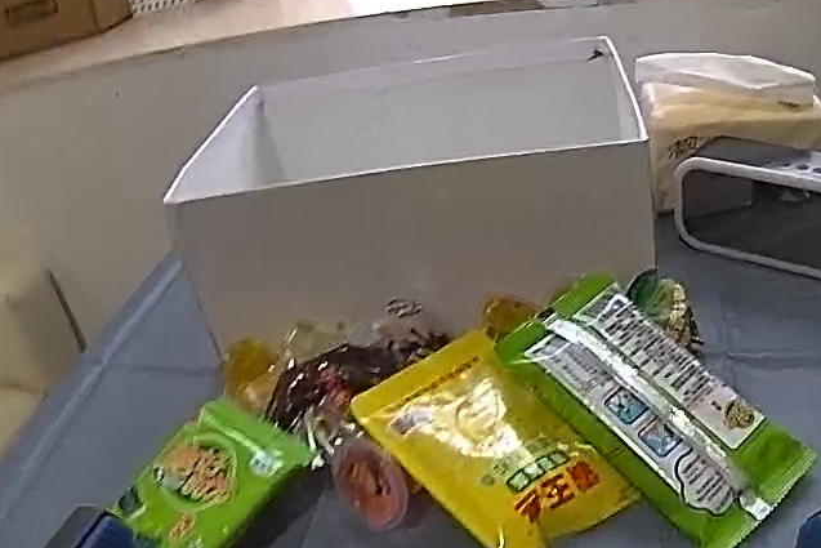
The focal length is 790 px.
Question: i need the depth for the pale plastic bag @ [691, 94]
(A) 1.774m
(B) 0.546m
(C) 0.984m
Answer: (B)

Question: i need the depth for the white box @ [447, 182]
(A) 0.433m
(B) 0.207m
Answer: (A)

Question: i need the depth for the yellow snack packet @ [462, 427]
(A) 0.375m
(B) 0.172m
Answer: (A)

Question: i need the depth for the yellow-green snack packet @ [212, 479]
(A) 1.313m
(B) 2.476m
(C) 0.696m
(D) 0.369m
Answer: (D)

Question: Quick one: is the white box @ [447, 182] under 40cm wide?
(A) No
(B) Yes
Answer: (B)

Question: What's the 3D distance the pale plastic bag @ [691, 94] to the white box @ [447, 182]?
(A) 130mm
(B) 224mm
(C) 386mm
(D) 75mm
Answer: (B)

